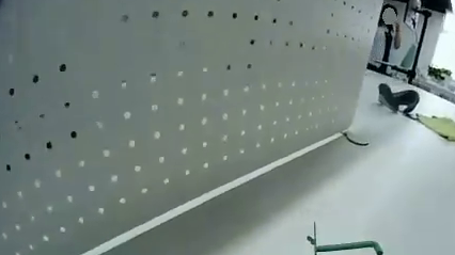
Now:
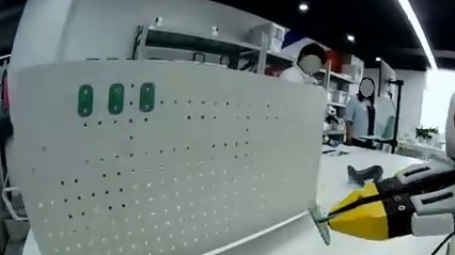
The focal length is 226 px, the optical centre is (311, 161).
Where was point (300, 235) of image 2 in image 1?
[339, 168]
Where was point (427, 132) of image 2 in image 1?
[440, 73]
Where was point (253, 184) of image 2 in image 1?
[279, 75]
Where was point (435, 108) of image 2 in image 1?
[449, 51]
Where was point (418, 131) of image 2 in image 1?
[430, 70]
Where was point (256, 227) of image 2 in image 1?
[273, 153]
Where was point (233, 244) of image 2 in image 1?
[233, 183]
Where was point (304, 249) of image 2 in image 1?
[351, 193]
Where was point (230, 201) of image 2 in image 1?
[234, 103]
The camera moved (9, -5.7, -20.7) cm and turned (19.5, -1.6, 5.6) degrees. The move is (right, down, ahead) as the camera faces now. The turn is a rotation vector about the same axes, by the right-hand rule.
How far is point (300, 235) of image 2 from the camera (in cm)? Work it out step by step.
Same point in image 1: (339, 168)
Lens distortion: small
Corrected for the turn = (339, 168) rotated by (-19.5, 1.6, -5.6) degrees = (352, 246)
Parallax in x = 352 - 300 = 52 px
Pixels from centre = 352 - 311 = 41 px
Depth = (focal length × move right - pixels from centre × move ahead) / parallax = (226 × 9 - 41 × (-20.7)) / 52 = (2034 - (-848.7)) / 52 = 2882.7 / 52 = 55.4 cm
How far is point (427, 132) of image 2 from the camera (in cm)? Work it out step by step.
Same point in image 1: (440, 73)
Lens distortion: too large to triangulate
Depth by eye ≈ 366.7 cm
